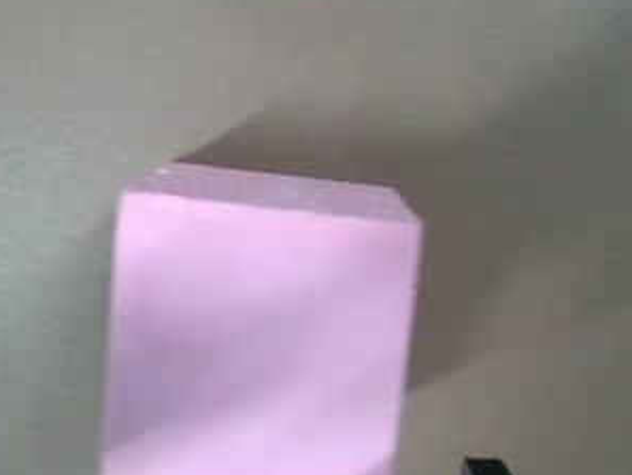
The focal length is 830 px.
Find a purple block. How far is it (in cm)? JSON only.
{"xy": [260, 286], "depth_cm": 16.5}
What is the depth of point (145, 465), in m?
0.17
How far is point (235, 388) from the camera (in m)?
0.17
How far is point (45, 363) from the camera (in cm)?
23.1
